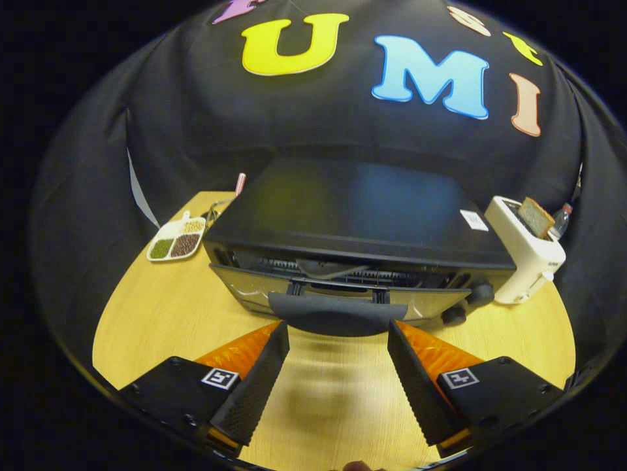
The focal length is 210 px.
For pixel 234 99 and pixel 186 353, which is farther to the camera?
pixel 234 99

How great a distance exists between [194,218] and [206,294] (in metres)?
0.28

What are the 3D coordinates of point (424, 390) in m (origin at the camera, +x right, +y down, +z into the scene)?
(0.047, 0.080, 0.061)

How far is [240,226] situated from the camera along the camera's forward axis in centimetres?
20.7

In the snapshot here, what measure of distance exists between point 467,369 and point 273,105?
2.475 feet

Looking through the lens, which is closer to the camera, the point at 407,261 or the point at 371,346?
the point at 407,261

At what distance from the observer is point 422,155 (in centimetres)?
57.8

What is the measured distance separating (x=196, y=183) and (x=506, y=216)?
1.00 meters

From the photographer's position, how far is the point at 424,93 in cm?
44.1

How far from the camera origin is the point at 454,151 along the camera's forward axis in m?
0.54

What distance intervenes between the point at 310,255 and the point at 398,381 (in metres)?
0.24

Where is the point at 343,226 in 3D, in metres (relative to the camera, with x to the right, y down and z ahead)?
(0.028, -0.010, 0.203)

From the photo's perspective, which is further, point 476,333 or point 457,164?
point 457,164

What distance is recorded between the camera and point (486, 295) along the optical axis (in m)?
0.17

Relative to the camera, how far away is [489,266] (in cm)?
15.6

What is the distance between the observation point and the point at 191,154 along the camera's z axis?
0.67m

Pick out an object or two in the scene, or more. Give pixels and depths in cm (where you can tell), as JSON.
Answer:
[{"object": "bottle", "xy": [563, 219]}, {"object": "white toaster", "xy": [527, 261], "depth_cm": 22.9}, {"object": "wooden table", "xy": [161, 307]}, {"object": "black toaster oven", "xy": [351, 216], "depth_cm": 21.7}, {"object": "wire rack", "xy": [366, 277]}]

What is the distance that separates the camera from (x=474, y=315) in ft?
0.91
